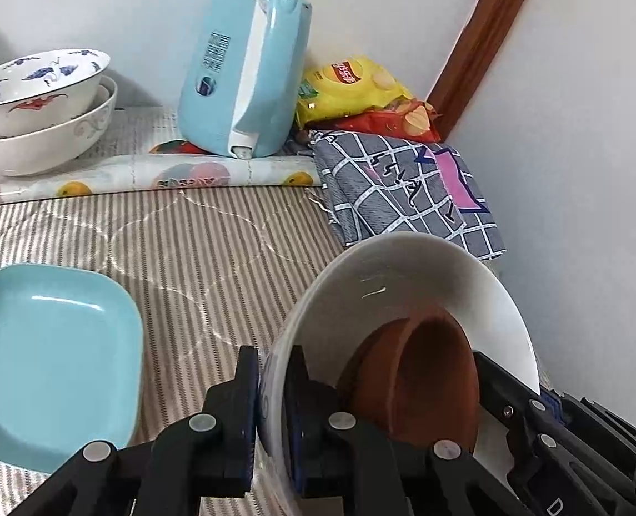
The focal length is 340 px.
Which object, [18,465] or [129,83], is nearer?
[18,465]

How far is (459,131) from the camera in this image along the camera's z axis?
629 millimetres

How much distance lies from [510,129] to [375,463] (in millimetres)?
638

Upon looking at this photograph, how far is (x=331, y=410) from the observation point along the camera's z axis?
0.083 metres

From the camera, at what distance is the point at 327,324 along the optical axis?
117mm

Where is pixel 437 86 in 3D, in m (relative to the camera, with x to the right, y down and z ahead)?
(0.252, -0.342, 0.601)

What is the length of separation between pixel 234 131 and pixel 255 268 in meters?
0.156

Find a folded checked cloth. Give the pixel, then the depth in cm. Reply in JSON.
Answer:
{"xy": [407, 188], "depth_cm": 40.8}

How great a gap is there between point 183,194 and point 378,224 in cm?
20.1

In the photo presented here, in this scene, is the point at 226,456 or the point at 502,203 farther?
the point at 502,203

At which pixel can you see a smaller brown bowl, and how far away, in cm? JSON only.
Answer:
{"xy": [419, 377], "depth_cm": 13.1}

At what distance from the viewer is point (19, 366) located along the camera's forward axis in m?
0.158

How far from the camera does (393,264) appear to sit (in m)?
0.126

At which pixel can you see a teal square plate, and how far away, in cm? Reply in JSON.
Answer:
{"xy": [46, 366], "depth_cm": 16.9}

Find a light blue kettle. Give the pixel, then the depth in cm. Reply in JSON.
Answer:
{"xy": [243, 72], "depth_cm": 30.2}

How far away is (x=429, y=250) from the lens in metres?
0.128

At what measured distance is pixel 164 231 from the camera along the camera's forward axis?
0.960 ft

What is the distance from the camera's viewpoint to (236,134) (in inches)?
13.69

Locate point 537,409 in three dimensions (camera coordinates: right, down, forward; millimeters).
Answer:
(86, 55, 101)

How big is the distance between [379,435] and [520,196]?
59.7 centimetres

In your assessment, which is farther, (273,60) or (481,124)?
(481,124)

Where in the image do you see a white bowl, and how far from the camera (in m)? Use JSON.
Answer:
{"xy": [413, 283], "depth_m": 0.136}
